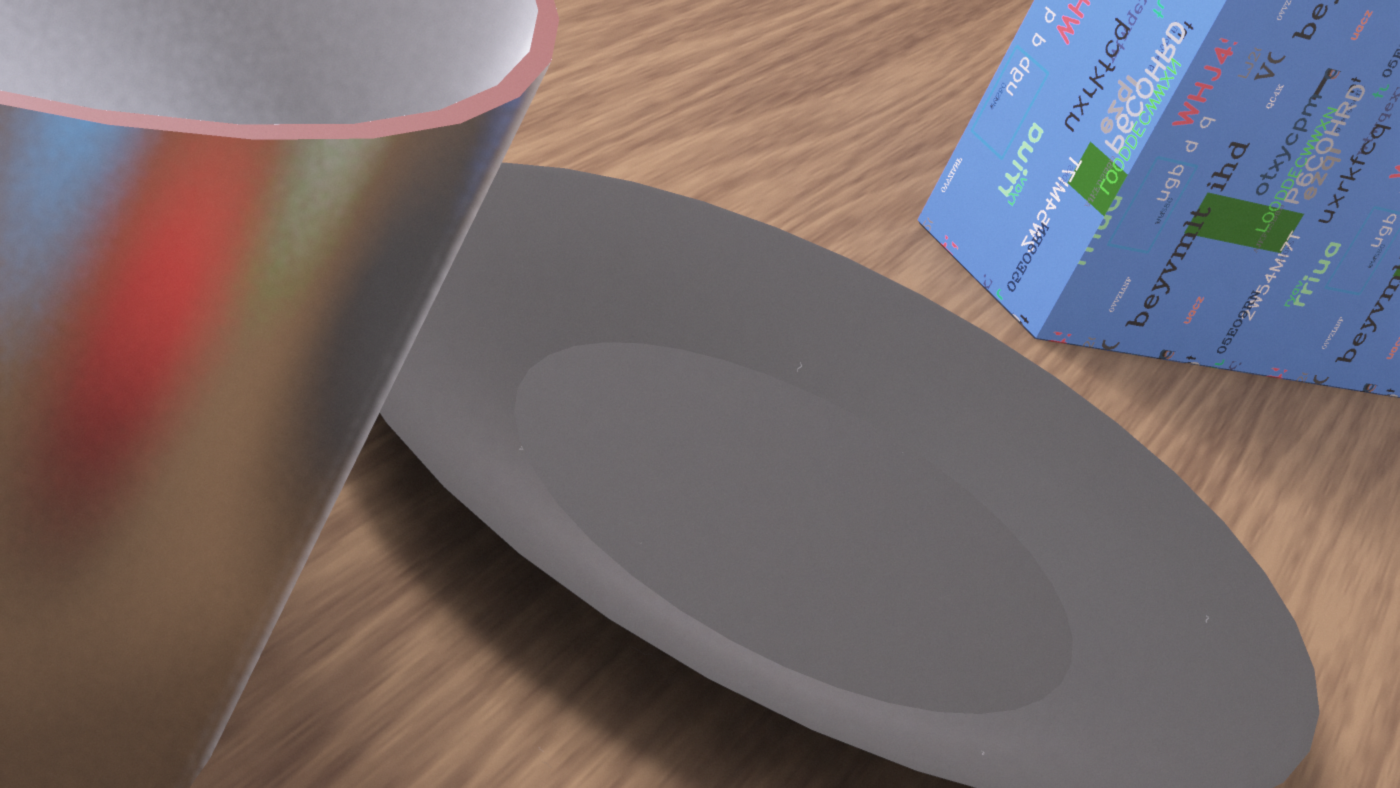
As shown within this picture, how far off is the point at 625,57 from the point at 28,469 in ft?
1.510

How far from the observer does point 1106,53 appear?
670mm

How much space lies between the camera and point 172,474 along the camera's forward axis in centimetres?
30.1

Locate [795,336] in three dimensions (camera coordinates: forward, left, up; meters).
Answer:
(0.586, -0.021, 0.013)

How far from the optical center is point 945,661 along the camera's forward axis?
1.629ft

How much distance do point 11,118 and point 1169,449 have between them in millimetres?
439

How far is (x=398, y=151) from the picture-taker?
295 mm

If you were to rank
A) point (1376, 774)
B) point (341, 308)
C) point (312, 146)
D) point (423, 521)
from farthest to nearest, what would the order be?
point (1376, 774) → point (423, 521) → point (341, 308) → point (312, 146)

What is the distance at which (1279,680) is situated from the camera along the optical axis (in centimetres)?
51.9

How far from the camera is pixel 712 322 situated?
0.577m

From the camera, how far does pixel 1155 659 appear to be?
1.717 feet

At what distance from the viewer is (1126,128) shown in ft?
2.173

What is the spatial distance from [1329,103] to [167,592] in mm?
439

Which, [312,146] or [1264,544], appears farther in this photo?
[1264,544]

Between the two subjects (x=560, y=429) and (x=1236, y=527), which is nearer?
(x=560, y=429)

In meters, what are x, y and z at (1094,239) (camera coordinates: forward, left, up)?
(0.668, -0.098, 0.038)

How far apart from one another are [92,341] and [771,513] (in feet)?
0.830
